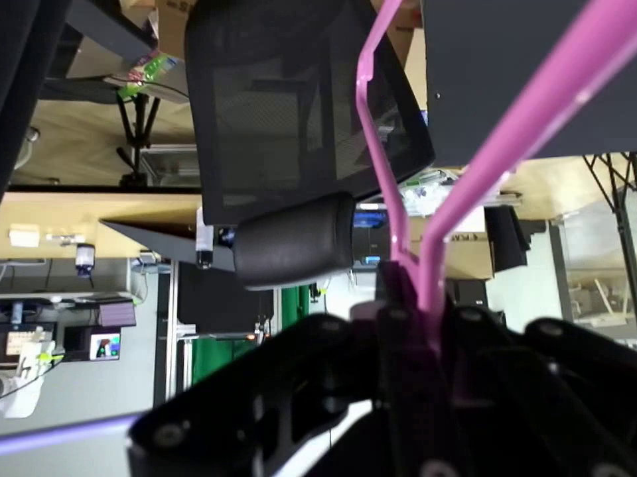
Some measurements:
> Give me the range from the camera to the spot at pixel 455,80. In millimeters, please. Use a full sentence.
The distance from the camera to the spot at pixel 455,80 is 762 mm.
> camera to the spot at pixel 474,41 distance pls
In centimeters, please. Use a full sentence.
The spot at pixel 474,41 is at a depth of 74.2 cm.
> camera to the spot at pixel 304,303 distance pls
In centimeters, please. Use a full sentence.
The distance from the camera to the spot at pixel 304,303 is 401.2 cm.
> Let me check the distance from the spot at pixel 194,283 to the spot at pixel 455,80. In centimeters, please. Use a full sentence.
The estimated distance from the spot at pixel 455,80 to the spot at pixel 194,283 is 215.9 cm.
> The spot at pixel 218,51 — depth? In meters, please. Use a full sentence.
In this image, the depth of the spot at pixel 218,51 is roughly 1.011 m.
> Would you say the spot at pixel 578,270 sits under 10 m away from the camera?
yes
